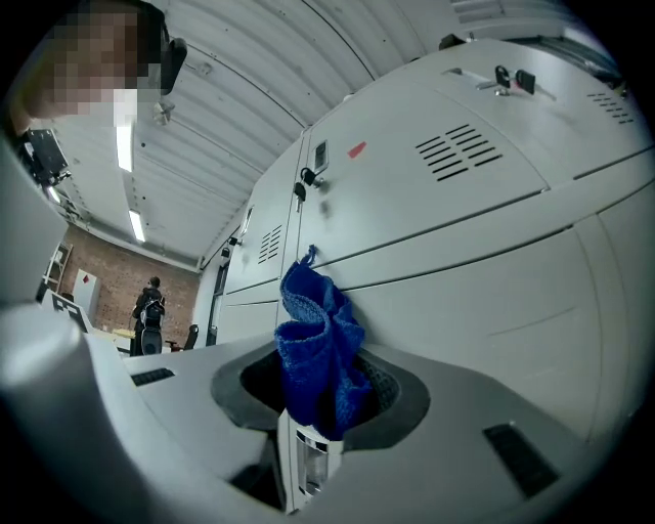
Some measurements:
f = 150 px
Does the spot at pixel (x=304, y=345) lie farther from the camera than the spot at pixel (x=215, y=209)? (Y/N) Answer: N
Which is nearer to the camera, would you say: the spot at pixel (x=328, y=295) or the spot at pixel (x=316, y=344)? Answer: the spot at pixel (x=316, y=344)
Between the spot at pixel (x=220, y=169) and the spot at pixel (x=448, y=314), which is further from where the shot was taken? Answer: the spot at pixel (x=220, y=169)
